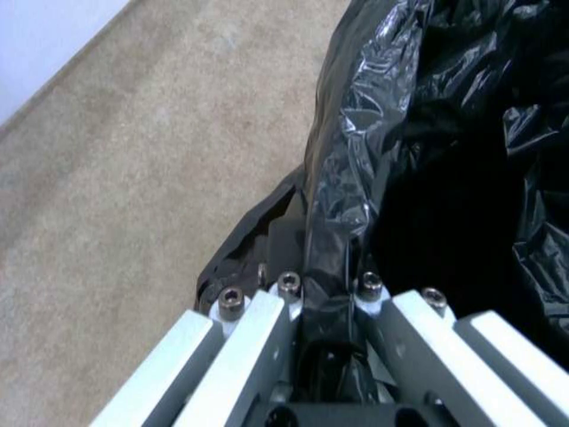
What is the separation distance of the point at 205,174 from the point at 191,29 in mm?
320

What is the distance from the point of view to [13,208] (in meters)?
0.453

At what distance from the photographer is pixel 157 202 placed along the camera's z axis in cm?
49.6

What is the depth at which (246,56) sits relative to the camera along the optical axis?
0.672m

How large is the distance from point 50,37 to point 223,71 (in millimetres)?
314

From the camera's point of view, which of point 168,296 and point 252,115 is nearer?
point 168,296

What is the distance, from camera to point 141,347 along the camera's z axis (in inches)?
15.98

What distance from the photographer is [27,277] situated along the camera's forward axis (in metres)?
0.418

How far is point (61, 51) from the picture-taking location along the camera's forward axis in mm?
541

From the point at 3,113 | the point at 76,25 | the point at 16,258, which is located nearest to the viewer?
the point at 16,258

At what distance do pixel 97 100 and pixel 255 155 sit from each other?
0.320 meters

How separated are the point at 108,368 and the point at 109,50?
50.0 cm

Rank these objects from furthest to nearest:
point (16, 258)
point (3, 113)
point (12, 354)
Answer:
point (3, 113) → point (16, 258) → point (12, 354)

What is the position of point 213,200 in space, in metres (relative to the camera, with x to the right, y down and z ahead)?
(-0.128, -0.015, 0.513)

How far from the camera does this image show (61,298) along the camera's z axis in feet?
1.357

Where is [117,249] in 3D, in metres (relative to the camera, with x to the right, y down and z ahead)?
(-0.267, 0.045, 0.453)

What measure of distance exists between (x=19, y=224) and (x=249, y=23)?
1.856 ft

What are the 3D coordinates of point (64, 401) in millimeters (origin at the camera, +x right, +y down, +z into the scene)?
(-287, 184, 367)

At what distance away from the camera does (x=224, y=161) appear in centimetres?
54.9

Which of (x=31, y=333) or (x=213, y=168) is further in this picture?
(x=213, y=168)

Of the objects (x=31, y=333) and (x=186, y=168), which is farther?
(x=186, y=168)

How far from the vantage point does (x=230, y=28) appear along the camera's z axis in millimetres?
703

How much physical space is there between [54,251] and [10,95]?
22.6 centimetres
